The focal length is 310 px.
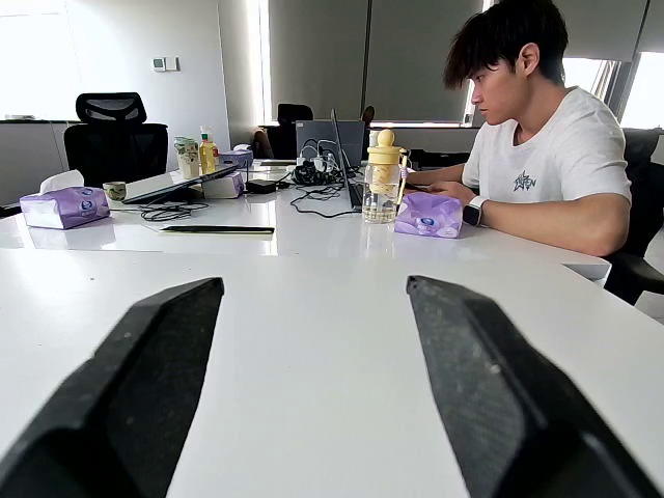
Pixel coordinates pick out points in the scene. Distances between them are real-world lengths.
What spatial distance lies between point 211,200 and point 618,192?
0.85m

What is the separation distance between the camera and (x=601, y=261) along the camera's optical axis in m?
0.50

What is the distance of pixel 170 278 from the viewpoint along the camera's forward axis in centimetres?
41.1

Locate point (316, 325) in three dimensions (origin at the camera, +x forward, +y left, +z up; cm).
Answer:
(31.6, 1.0, -5.8)

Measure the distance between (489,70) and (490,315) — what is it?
777mm

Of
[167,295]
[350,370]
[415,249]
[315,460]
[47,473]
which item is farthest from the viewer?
[415,249]

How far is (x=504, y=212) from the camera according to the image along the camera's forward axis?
62.6 centimetres

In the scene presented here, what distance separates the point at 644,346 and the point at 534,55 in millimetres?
599

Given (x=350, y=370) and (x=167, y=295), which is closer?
(x=167, y=295)

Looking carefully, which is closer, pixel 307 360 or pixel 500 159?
pixel 307 360

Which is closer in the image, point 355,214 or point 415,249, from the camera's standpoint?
point 415,249

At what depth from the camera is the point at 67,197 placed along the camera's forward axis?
0.59 meters

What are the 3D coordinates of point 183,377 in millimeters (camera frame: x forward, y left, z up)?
(75, 34, -26)

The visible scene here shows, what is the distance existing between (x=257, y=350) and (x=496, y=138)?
2.600ft

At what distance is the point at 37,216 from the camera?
58.0 centimetres

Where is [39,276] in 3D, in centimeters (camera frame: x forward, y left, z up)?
(40.9, 37.5, -1.2)

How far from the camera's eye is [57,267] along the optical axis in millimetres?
435

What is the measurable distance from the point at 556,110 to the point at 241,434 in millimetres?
825

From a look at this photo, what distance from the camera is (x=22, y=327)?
307mm

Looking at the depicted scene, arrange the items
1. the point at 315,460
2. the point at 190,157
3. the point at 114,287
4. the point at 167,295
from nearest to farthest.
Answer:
the point at 167,295 → the point at 315,460 → the point at 114,287 → the point at 190,157

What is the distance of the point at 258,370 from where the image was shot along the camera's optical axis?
10.11 inches

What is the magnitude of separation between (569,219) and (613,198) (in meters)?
0.07

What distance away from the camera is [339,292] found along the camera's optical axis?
37.9 centimetres
